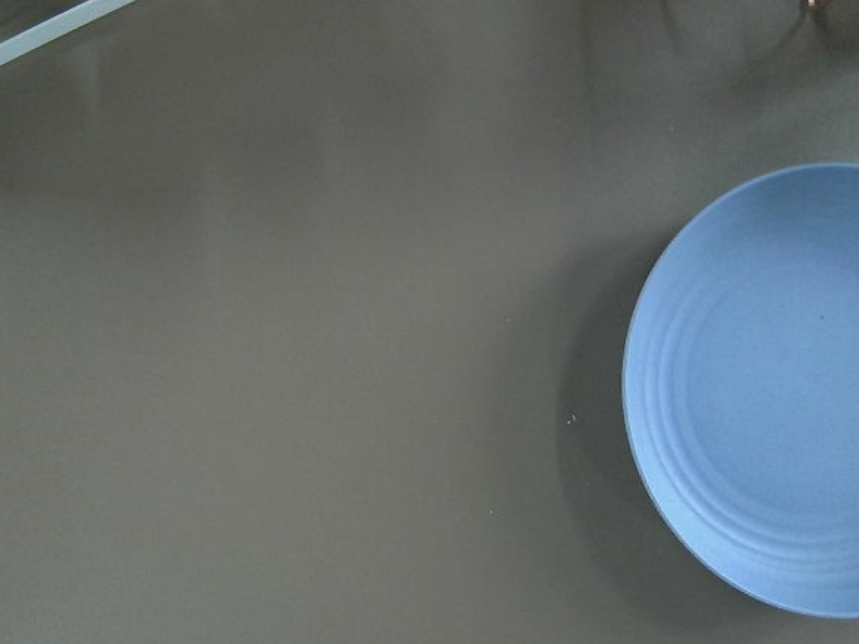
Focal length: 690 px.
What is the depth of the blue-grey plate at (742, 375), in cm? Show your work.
Real size ~ 19.9 cm
Opposite edges: (740, 186), (740, 588)
Size in pixels = 588 - 186 = 402 px
Depth = focal length * real size / size in pixels = 690 * 19.9 / 402 = 34.2 cm
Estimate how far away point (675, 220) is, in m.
0.369
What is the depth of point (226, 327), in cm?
35.5
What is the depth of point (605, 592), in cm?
36.0
